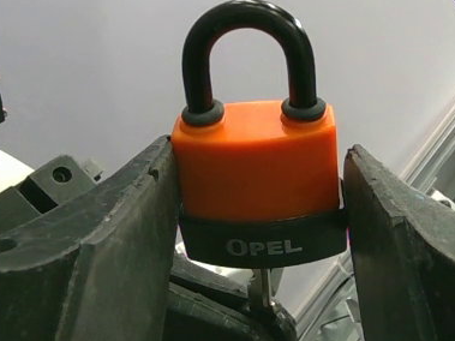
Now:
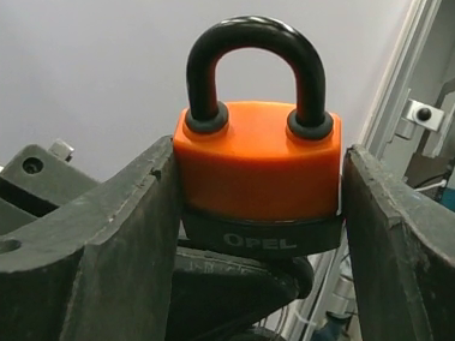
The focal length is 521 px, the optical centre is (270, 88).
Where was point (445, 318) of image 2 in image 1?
on the gripper
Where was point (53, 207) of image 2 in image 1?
moved
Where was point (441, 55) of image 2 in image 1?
[452, 165]
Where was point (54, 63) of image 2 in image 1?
[119, 47]
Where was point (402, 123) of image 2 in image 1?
hidden
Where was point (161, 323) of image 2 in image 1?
on the gripper
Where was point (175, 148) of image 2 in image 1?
on the gripper
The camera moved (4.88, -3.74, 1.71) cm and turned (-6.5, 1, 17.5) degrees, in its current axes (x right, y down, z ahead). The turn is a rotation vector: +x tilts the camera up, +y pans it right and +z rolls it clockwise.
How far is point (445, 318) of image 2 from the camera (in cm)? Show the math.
In image 1: it moves with the camera, so can't triangulate
Depth by eye ~ 6.0 cm
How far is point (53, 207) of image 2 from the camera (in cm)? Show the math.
In image 1: it moved, so can't triangulate
Depth by eye ~ 19.7 cm
